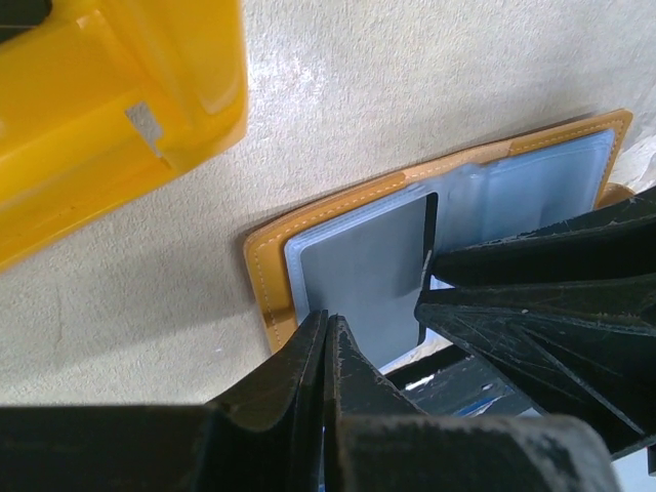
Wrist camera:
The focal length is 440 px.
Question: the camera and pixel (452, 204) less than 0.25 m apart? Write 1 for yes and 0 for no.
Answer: 1

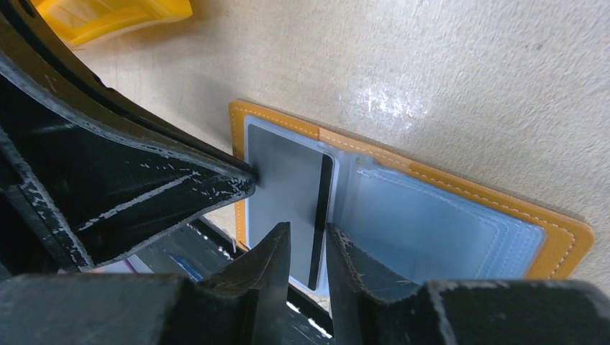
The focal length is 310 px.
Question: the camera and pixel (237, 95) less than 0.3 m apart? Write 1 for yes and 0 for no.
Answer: 1

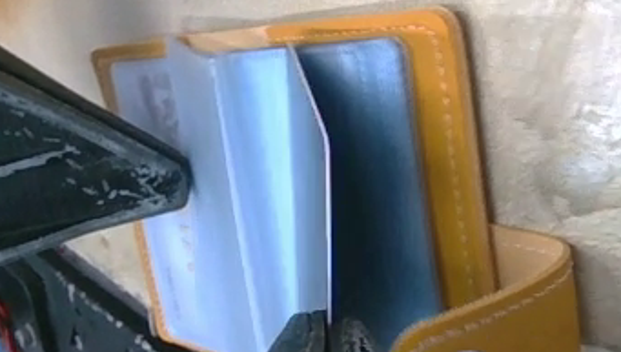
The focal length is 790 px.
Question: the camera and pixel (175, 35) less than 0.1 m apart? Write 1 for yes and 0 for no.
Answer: 0

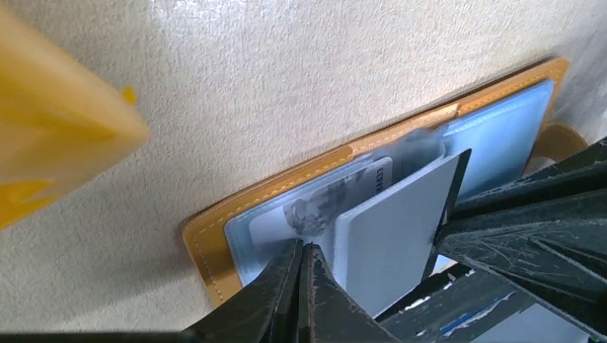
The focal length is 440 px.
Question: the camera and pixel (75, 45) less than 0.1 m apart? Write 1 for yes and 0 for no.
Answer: 1

